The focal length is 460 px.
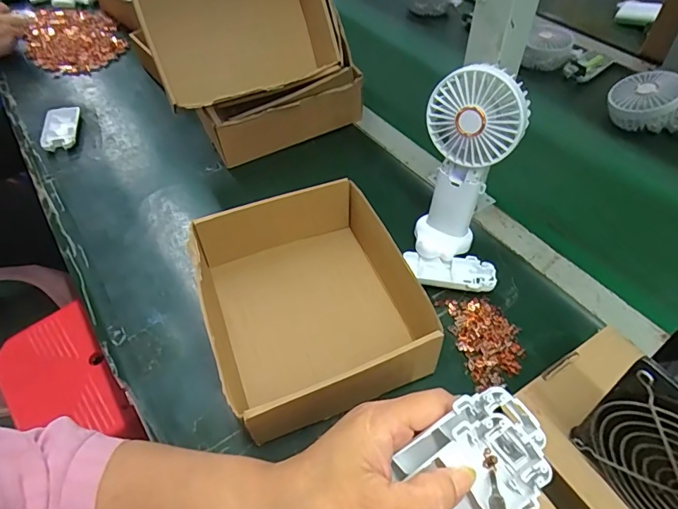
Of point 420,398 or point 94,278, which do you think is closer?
point 420,398

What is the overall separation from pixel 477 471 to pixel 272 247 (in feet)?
1.082

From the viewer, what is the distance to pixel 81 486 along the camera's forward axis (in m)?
0.298

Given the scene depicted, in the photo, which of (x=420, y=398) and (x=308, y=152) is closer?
(x=420, y=398)

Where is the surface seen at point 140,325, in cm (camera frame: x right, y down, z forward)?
(-20.1, 7.2, 46.5)

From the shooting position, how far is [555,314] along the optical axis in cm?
45.4

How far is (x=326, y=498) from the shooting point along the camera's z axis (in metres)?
0.234

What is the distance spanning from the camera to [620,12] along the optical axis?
2.707ft

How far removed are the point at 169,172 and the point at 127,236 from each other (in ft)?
0.370

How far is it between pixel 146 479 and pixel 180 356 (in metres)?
0.155

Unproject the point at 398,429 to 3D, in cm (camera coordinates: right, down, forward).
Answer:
(3.3, 9.6, 25.1)

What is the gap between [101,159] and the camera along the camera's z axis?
644 mm

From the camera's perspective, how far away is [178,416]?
40.5cm

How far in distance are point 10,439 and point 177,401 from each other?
0.130 m

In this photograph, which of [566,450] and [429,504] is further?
[566,450]

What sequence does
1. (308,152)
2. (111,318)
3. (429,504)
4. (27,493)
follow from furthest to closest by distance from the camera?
1. (308,152)
2. (111,318)
3. (27,493)
4. (429,504)

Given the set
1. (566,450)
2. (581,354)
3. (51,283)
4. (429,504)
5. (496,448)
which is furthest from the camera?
(51,283)

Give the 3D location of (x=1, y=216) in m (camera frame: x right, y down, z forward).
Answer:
(-0.667, -0.076, 0.906)

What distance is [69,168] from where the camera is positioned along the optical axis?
64.3cm

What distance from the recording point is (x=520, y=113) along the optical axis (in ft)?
1.265

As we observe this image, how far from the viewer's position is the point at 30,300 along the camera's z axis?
4.973 feet

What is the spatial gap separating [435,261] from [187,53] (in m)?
0.541

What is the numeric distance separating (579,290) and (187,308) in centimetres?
40.2
